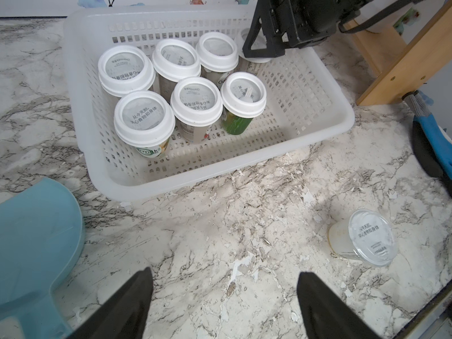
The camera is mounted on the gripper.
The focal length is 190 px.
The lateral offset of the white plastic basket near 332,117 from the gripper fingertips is 6 inches right.
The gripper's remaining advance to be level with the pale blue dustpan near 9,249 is 4 inches.
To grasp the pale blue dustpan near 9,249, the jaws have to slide left.
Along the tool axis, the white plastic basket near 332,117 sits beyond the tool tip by 9 inches.
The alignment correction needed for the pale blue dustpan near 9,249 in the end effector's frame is 10 inches left and 3 inches down.
